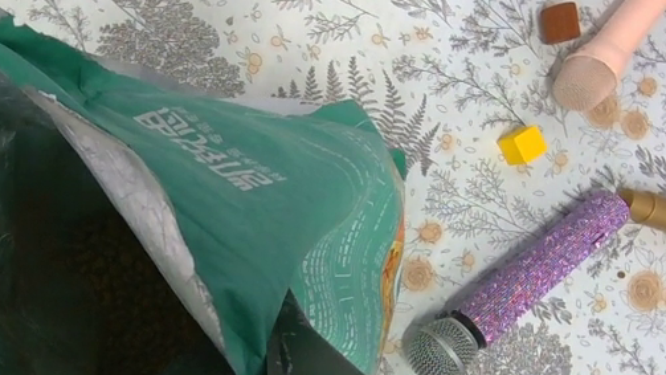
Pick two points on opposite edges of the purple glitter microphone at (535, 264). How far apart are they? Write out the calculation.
Physical size: about 23.8 cm
Edges: (416, 373), (613, 194)
Apparent size = sqrt((613 - 416)^2 + (373 - 194)^2) = 266 px
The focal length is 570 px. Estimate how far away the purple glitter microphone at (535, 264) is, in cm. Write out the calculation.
Depth = focal length * physical size / apparent size = 570 * 23.8 / 266 = 51.0 cm
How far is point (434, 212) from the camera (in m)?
0.506
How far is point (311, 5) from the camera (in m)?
0.479
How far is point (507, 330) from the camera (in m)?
0.523
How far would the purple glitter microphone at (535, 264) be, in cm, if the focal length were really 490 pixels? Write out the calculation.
Depth = focal length * physical size / apparent size = 490 * 23.8 / 266 = 43.8 cm
